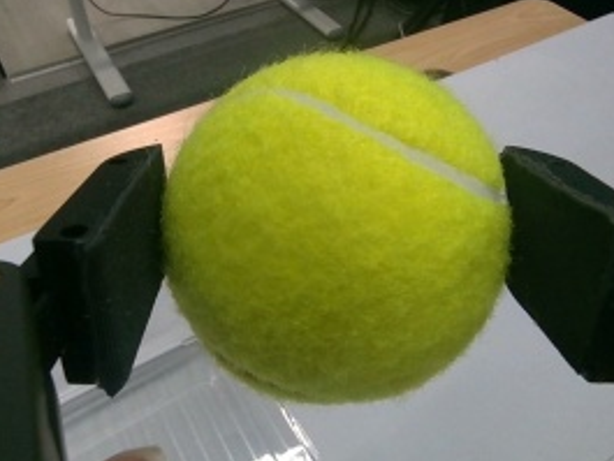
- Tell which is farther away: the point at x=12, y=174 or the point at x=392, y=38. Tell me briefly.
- The point at x=392, y=38 is more distant.
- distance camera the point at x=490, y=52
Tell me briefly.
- Looks like 0.55m.
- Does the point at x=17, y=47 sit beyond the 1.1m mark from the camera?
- Yes.
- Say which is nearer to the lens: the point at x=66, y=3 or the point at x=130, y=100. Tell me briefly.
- The point at x=130, y=100, I think.
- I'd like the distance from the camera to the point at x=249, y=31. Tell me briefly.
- Roughly 1.85m.
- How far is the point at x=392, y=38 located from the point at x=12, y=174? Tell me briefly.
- It comes to 1.68m.
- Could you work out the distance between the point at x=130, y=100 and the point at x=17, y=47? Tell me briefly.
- That's roughly 0.54m.
